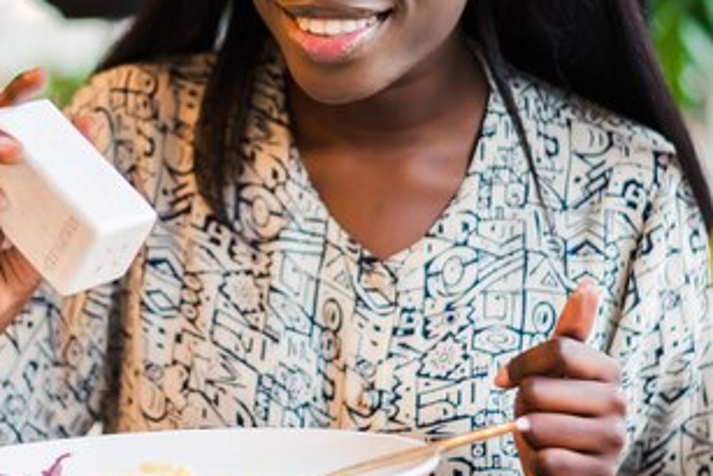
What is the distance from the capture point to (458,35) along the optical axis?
1.74 meters

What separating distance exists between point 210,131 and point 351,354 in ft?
0.80

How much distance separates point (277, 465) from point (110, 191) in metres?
0.23

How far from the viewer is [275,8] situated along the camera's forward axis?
5.00 feet

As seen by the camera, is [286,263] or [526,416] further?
[286,263]

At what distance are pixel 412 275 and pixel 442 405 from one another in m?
0.11

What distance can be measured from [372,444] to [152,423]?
451 millimetres

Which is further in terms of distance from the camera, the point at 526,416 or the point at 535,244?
the point at 535,244

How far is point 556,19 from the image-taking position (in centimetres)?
170

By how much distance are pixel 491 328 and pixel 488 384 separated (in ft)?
0.17

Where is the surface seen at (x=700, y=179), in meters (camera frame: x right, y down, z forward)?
(0.29, -0.05, 1.66)

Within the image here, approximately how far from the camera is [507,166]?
1677mm

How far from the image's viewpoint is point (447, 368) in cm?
158

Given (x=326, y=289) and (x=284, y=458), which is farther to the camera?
(x=326, y=289)

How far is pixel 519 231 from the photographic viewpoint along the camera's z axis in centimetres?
164

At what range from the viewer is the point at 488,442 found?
155cm

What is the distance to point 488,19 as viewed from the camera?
1.74 meters

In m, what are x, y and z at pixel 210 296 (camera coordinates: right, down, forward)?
(-0.12, 0.05, 1.64)

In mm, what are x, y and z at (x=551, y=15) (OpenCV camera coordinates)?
(172, -197, 1703)

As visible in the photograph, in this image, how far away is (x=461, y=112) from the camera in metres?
1.71

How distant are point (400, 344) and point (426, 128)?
219 millimetres
